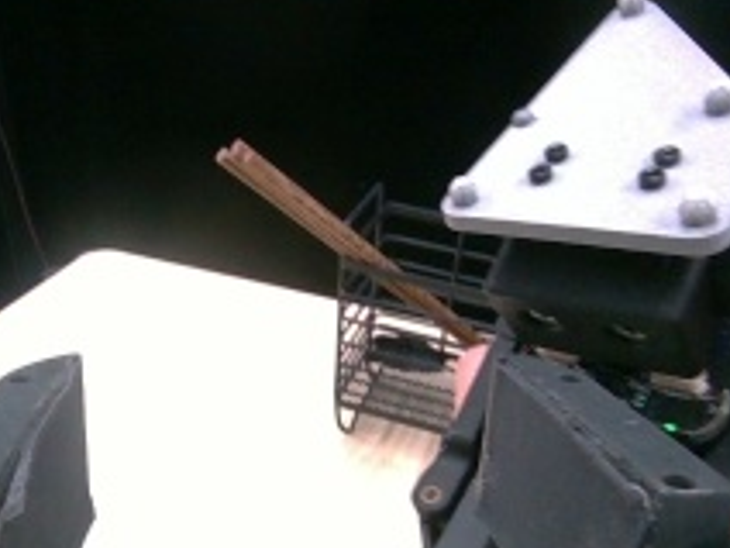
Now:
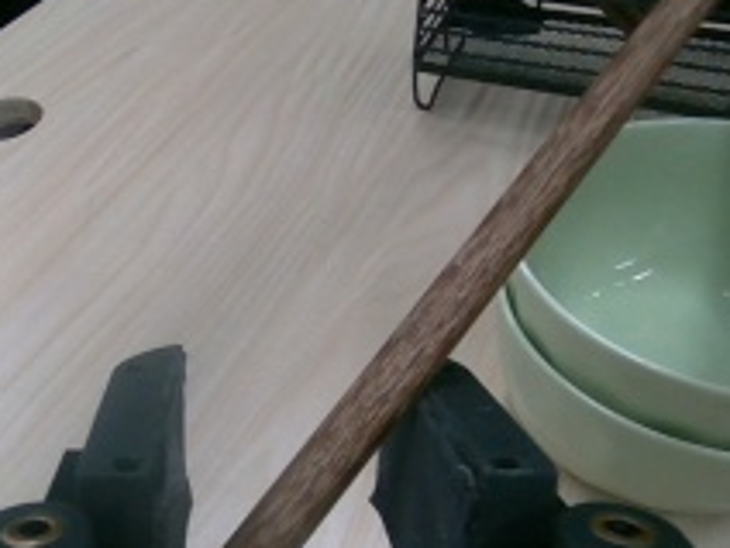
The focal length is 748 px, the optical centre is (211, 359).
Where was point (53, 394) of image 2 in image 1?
out of view
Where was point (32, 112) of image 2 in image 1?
hidden
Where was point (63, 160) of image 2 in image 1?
hidden
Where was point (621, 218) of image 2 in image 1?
out of view
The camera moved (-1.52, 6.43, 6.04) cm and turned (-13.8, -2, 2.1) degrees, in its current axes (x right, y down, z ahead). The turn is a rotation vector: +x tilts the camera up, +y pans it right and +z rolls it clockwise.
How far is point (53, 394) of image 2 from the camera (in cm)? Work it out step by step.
In image 1: out of view, so can't triangulate
Depth by eye ≈ 30.6 cm
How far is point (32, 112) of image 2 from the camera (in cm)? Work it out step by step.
In image 1: hidden, so can't triangulate
Depth by eye ≈ 46.1 cm
